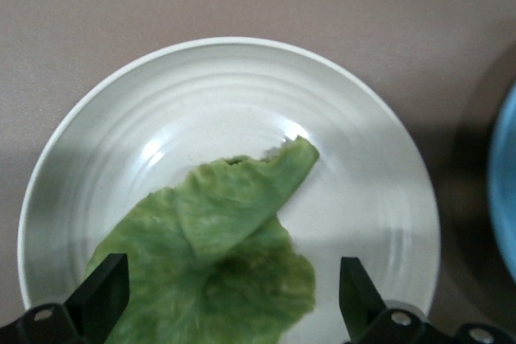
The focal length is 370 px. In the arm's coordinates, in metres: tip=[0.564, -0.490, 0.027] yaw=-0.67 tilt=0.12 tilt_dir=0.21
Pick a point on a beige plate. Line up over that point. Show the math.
Beige plate: pixel (349, 151)
Going straight down, the gripper lands at: (234, 263)
Error right in the image: about 0.057 m
Error up in the image: about 0.053 m
Image right, in the arm's axes = (cos(yaw), sin(yaw)) = (cos(-0.67), sin(-0.67)) = (0.784, -0.621)
Image up, in the arm's axes = (-sin(yaw), cos(yaw)) = (0.621, 0.784)
Move = error right * image right + error up * image up = 0.057 * (0.784, -0.621) + 0.053 * (0.621, 0.784) = (0.078, 0.006) m
New position = tip + move = (0.564, -0.490) + (0.078, 0.006) = (0.642, -0.484) m
Distance to move = sqrt(0.078^2 + 0.006^2) = 0.078 m
Already lined up (within 0.02 m)? 0.078 >= 0.02, so no
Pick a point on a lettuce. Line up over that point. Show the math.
Lettuce: pixel (208, 264)
Going straight down, the gripper lands at: (234, 263)
Error right in the image: about -0.013 m
Error up in the image: about 0.000 m
Image right, in the arm's axes = (cos(yaw), sin(yaw)) = (cos(-0.67), sin(-0.67)) = (0.784, -0.621)
Image up, in the arm's axes = (-sin(yaw), cos(yaw)) = (0.621, 0.784)
Move = error right * image right + error up * image up = -0.013 * (0.784, -0.621) + 0.000 * (0.621, 0.784) = (-0.010, 0.008) m
New position = tip + move = (0.564, -0.490) + (-0.010, 0.008) = (0.554, -0.482) m
Distance to move = sqrt((-0.010)^2 + 0.008^2) = 0.013 m
Already lined up (within 0.02 m)? 0.013 < 0.02, so yes
